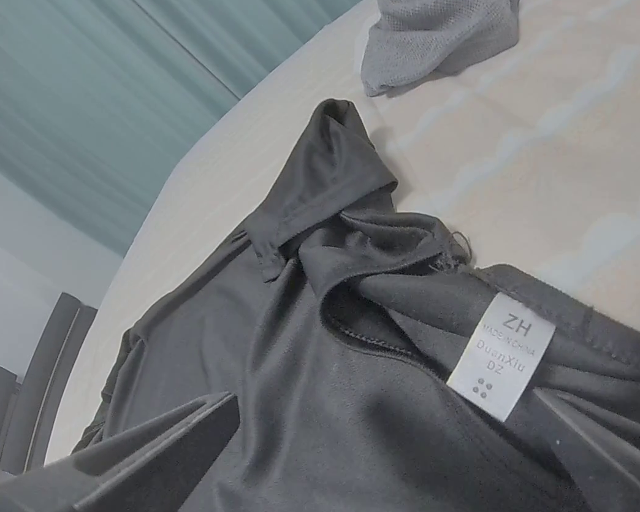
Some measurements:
<question>Which has more distance from the camera: point (x=580, y=271) or point (x=222, y=199)?</question>
<answer>point (x=222, y=199)</answer>
<question>Which one is less deep in the scene, point (x=211, y=235) or point (x=405, y=320)?</question>
<answer>point (x=405, y=320)</answer>
<question>What distance is there between point (x=605, y=416) and point (x=580, y=271)? [cm] Round it.</question>
<answer>6</answer>
<question>Is it point (x=605, y=416) or point (x=344, y=415) that's farther from the camera?</question>
<answer>point (x=344, y=415)</answer>
<question>How far is point (x=344, y=415) from point (x=405, y=320)? [cm] Round it.</question>
<answer>5</answer>
<question>How far is point (x=412, y=96) from where the picture was taken? [cm] Round it.</question>
<answer>24</answer>
